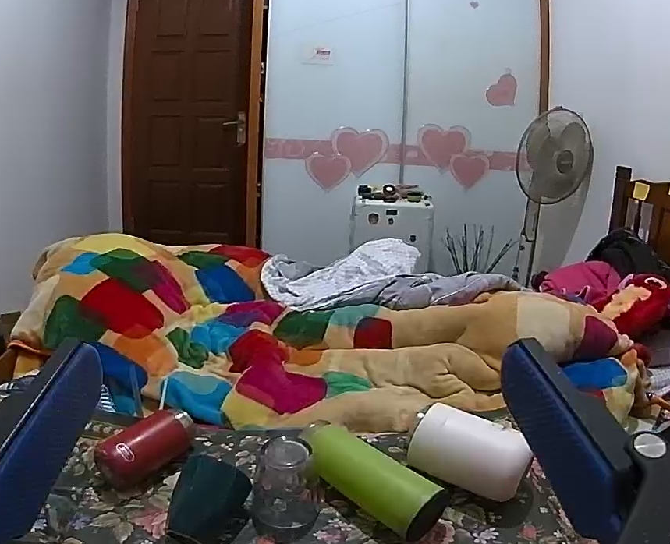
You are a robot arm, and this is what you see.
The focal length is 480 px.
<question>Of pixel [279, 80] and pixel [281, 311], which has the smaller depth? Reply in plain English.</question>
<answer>Pixel [279, 80] and pixel [281, 311] differ in depth, and the closer of them is pixel [281, 311].</answer>
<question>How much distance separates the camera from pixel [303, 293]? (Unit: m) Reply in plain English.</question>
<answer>The depth of pixel [303, 293] is 1.23 m.</answer>
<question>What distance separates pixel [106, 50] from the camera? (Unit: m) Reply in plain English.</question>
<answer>The camera sees pixel [106, 50] at a depth of 2.49 m.</answer>
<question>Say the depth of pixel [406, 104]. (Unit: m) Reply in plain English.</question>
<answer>The camera's distance to pixel [406, 104] comes out to 2.25 m.</answer>
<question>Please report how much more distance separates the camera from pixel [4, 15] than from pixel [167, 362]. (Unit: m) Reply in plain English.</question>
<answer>The depth of pixel [4, 15] exceeds that of pixel [167, 362] by 0.51 m.</answer>
